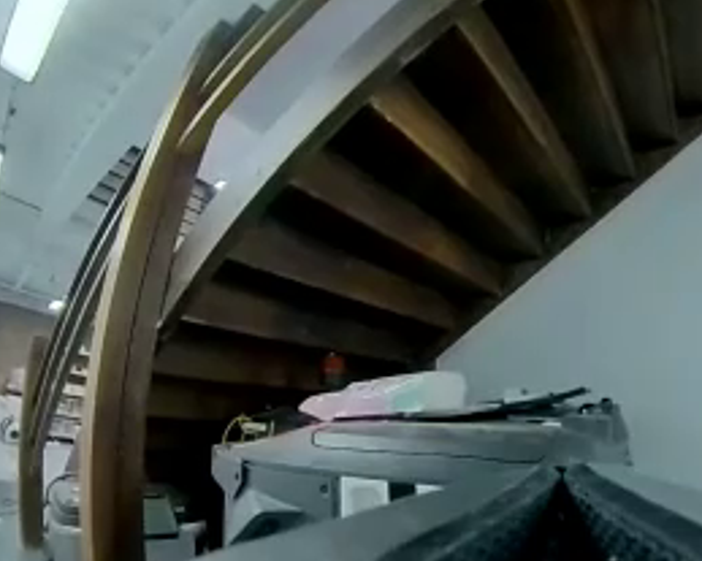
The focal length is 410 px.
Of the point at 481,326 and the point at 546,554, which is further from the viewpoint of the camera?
the point at 481,326

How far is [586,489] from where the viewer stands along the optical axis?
8.3 cm

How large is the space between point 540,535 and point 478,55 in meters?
1.06

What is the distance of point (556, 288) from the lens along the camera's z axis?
167.6cm

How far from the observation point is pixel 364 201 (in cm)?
124.9

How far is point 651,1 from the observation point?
828 mm

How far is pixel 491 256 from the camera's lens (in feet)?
5.86

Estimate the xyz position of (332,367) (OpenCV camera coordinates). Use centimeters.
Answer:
(-7.7, 31.6, 158.4)

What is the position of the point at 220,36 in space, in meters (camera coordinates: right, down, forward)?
(-0.546, -0.875, 1.515)

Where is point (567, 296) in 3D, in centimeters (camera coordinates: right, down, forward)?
(93.3, 8.0, 163.5)

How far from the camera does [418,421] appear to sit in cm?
68.3

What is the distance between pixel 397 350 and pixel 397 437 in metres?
1.40

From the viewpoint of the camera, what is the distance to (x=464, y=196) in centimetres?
131.7

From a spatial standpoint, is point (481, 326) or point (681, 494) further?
point (481, 326)

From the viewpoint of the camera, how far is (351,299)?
4.997ft

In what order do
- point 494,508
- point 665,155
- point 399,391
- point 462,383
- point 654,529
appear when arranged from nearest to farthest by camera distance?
point 654,529, point 494,508, point 399,391, point 462,383, point 665,155

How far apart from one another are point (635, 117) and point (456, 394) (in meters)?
1.39

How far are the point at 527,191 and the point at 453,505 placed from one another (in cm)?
159.5

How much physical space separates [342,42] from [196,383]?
132.8 centimetres

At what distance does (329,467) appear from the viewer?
0.59 metres

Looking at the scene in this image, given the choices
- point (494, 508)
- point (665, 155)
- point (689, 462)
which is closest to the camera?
point (494, 508)

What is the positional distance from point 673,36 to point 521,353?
4.945 ft
